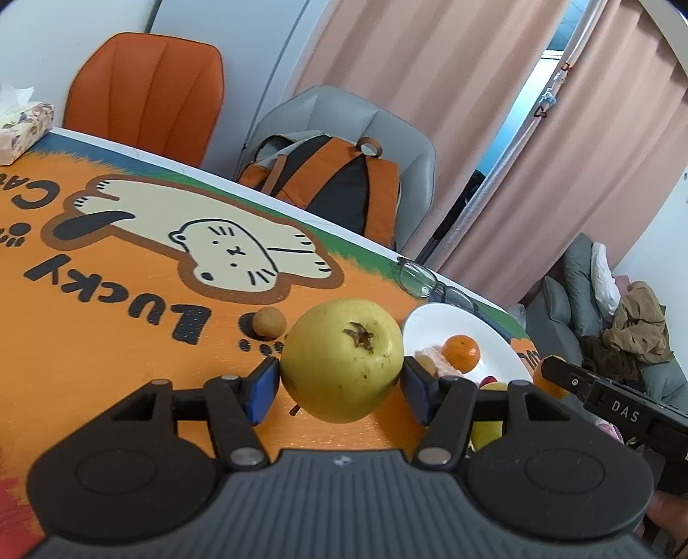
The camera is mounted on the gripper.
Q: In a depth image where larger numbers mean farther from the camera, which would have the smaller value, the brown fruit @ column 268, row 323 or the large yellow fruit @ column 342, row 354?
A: The large yellow fruit.
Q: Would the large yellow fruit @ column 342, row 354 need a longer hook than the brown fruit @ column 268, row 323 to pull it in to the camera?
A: No.
